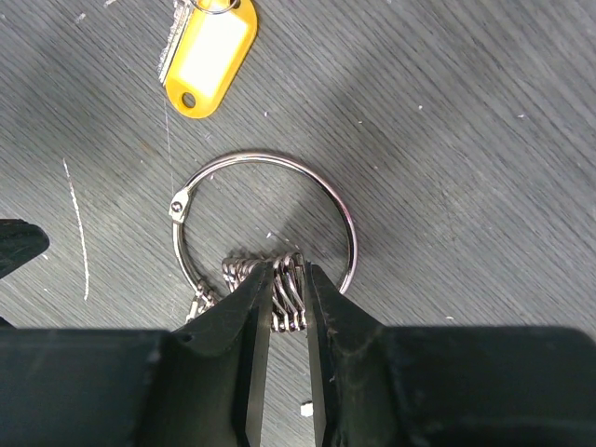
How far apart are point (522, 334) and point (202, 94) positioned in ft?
0.434

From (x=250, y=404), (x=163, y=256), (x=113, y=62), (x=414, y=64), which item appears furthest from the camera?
(x=163, y=256)

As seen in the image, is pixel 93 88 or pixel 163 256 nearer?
pixel 93 88

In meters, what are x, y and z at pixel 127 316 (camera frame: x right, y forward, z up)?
(-0.091, 0.199, -0.048)

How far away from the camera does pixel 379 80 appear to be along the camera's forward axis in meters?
0.126

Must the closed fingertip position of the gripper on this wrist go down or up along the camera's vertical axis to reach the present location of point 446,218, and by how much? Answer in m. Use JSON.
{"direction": "up", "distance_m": 0.021}

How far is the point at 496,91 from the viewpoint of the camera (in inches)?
4.73

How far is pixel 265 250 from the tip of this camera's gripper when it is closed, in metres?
0.019

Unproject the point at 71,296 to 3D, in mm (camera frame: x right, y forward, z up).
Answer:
(-124, 203, -39)

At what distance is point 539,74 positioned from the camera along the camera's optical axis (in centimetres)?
11.6

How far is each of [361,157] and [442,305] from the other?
0.073 meters

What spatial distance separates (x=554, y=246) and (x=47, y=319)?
261 millimetres

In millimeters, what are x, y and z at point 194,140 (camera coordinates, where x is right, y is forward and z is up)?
(-40, 150, 36)

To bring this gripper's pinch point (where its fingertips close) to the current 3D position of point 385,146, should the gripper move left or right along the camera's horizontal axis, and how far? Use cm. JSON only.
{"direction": "right", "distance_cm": 3.6}

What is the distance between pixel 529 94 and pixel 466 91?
0.020 m

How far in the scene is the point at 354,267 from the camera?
0.155m

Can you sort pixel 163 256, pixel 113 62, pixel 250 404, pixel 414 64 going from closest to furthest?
pixel 250 404
pixel 414 64
pixel 113 62
pixel 163 256

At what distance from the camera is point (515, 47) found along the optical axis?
4.50 inches

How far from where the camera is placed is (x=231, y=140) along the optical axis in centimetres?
14.6

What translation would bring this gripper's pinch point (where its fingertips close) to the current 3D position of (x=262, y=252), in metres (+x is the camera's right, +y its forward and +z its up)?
(-0.012, 0.015, 0.007)

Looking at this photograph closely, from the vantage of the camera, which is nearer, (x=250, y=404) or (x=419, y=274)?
(x=250, y=404)

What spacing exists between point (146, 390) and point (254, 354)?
6.2cm

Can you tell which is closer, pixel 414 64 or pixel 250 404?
pixel 250 404

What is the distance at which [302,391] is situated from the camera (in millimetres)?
194

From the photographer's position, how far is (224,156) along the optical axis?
0.147 meters

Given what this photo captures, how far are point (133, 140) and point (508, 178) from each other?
5.87 inches

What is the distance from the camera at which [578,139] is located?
0.396 ft
